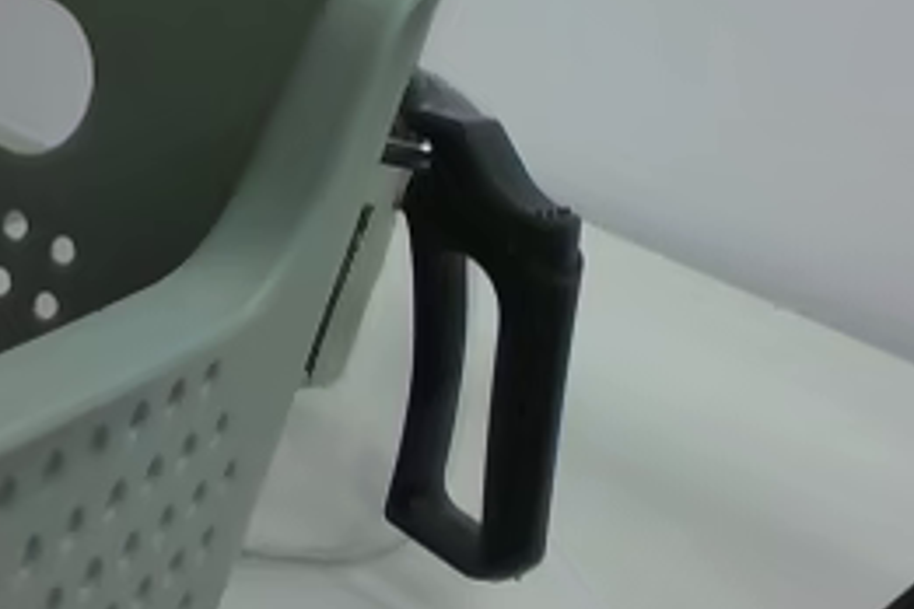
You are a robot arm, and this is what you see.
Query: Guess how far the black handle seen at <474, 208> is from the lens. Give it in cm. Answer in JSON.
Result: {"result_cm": 48.9}
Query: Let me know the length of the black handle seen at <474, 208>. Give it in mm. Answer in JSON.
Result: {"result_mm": 109}
